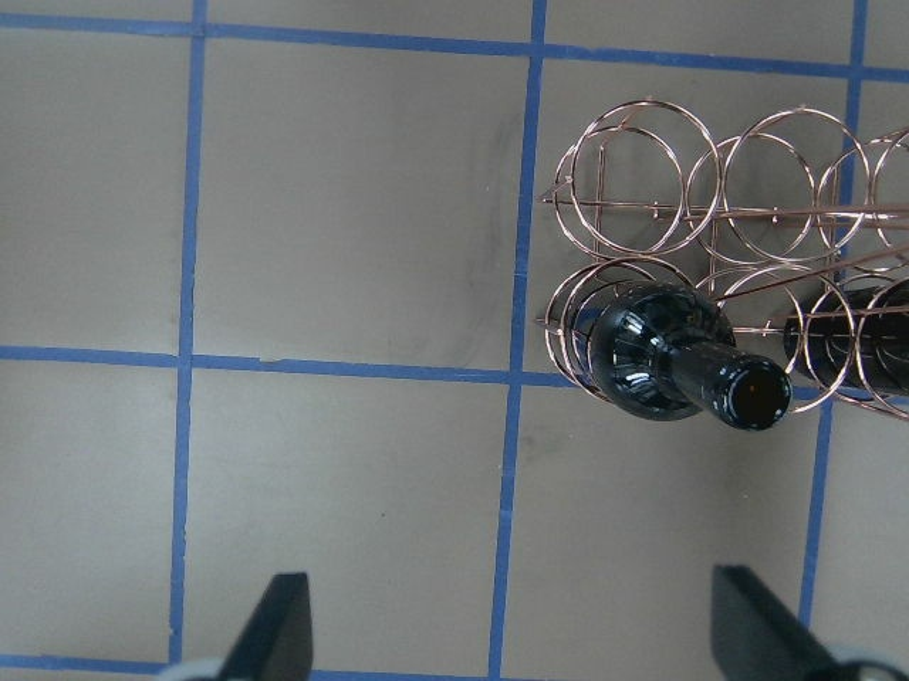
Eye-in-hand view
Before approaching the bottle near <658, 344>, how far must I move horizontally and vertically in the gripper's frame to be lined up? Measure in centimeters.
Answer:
right: 8.0 cm, up: 4.2 cm
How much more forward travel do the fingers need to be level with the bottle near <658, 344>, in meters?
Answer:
0.154 m
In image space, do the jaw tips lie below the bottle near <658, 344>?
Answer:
yes
